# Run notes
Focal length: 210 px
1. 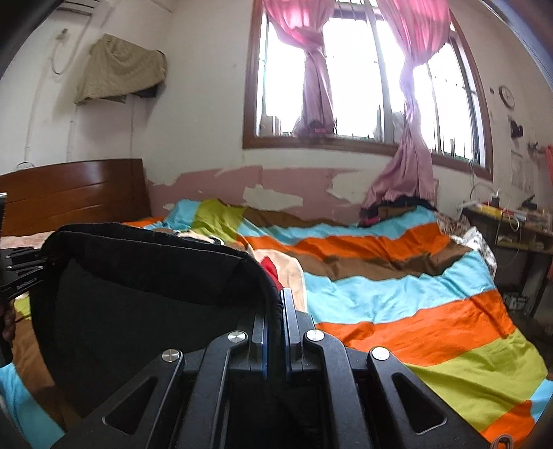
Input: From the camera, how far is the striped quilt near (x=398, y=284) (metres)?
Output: 0.588
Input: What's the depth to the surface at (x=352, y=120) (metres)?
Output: 1.060
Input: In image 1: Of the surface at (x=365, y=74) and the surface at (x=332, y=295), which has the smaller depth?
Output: surface at (x=332, y=295)
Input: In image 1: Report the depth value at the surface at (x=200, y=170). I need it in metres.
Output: 1.326
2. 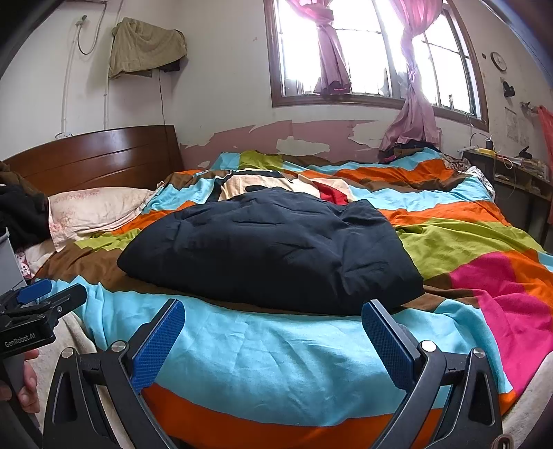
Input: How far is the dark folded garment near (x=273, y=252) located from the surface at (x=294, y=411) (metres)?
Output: 0.194
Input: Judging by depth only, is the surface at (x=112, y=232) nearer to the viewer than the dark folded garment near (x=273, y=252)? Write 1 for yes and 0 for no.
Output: 0
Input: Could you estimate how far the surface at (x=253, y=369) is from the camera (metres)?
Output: 0.175
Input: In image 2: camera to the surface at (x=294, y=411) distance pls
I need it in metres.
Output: 0.140
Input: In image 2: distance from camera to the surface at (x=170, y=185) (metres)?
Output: 0.916
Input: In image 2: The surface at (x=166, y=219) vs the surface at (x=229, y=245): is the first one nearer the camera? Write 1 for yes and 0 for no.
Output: 0
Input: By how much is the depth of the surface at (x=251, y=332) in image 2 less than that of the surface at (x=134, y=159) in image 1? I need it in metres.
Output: 1.028
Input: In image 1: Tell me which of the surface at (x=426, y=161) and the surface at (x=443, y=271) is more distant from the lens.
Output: surface at (x=426, y=161)
